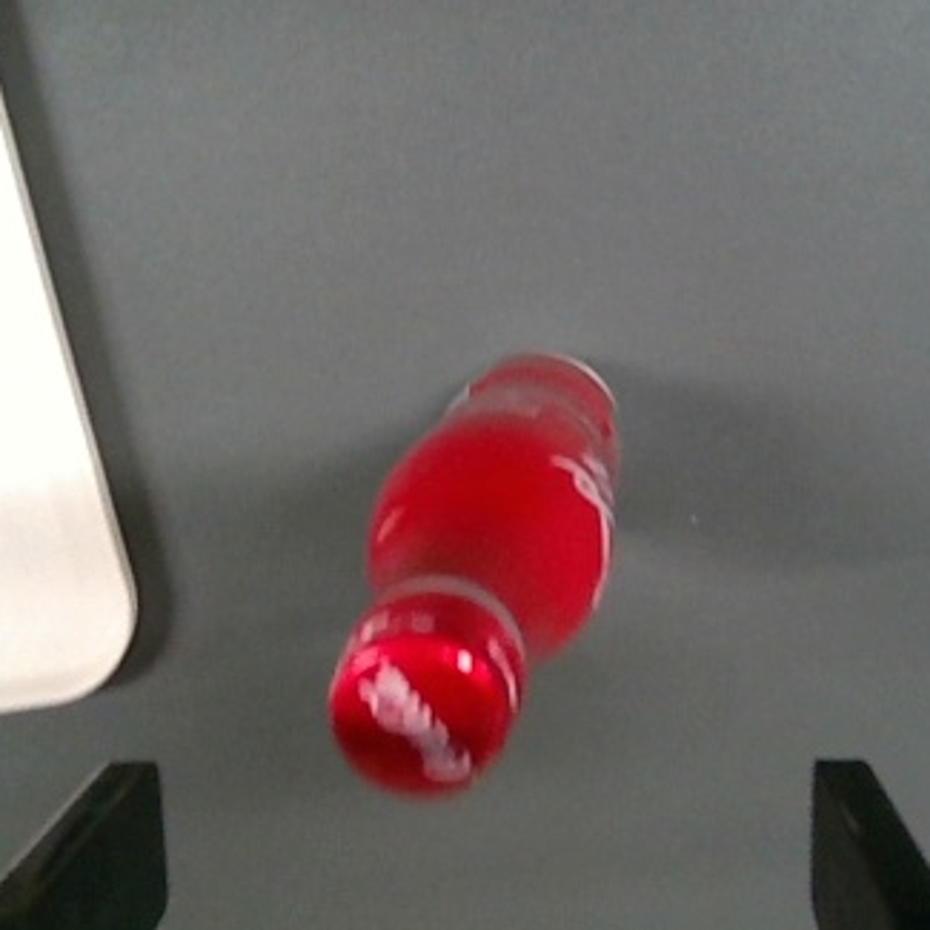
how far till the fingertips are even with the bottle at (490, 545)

4.4 cm

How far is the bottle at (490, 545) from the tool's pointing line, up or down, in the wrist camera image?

2.2 cm up

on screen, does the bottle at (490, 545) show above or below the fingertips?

above

